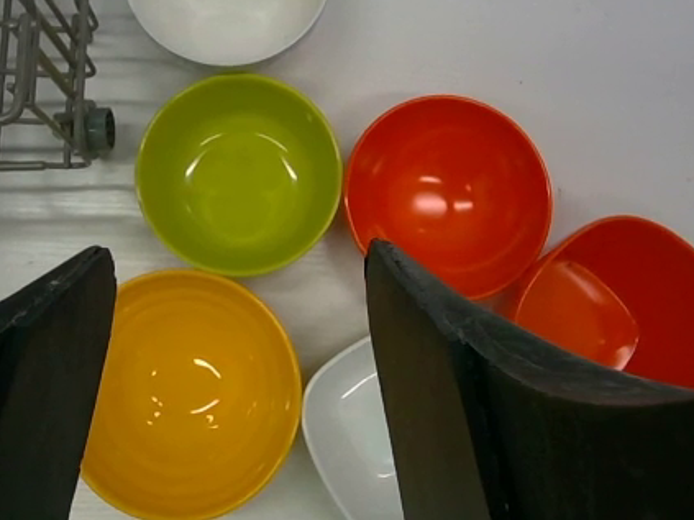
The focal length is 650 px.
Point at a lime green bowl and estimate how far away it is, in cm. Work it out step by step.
Pixel: (238, 169)
Opposite edges: (171, 98), (308, 251)
Apparent span = sqrt((308 - 171)**2 + (251 - 98)**2) = 205 px
Actual span ~ 11.4 cm
Distance from the camera = focal length * actual span / apparent span = 650 * 11.4 / 205 = 36.1 cm
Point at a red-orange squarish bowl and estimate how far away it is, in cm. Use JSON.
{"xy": [653, 301], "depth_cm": 36.5}
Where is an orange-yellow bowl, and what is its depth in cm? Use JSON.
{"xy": [186, 399], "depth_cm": 35.8}
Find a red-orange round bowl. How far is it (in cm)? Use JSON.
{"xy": [448, 189], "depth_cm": 38.1}
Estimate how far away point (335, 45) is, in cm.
42.4
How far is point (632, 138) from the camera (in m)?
0.416
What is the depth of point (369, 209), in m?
0.369
